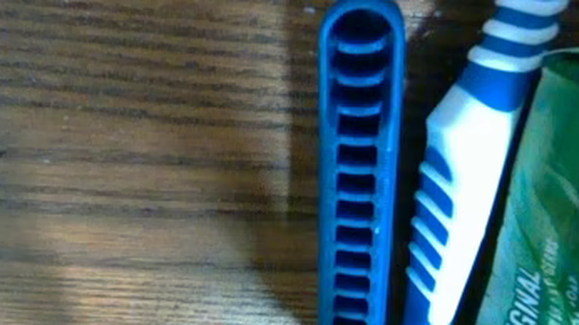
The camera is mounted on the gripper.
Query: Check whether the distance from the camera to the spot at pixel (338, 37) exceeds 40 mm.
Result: Yes.
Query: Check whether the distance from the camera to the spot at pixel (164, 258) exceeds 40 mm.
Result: Yes.
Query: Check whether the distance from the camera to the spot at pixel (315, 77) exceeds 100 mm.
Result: No.
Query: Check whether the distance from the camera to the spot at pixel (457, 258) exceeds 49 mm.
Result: Yes.
